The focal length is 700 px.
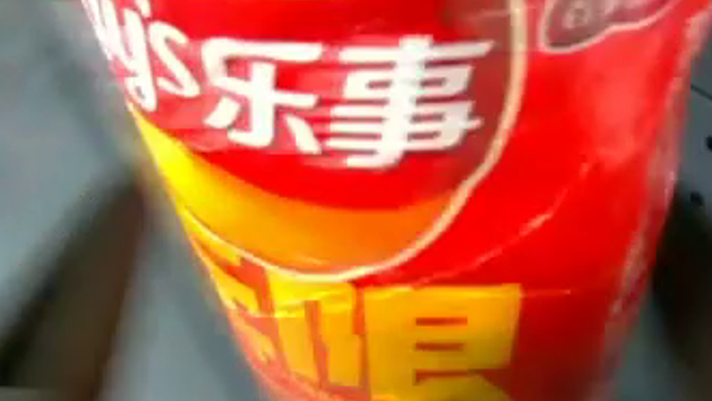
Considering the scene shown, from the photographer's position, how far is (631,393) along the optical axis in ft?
0.676

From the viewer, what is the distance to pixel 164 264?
0.835 feet

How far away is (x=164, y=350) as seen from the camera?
22.9 centimetres

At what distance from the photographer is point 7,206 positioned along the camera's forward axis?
28.4 centimetres

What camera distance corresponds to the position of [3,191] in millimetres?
291
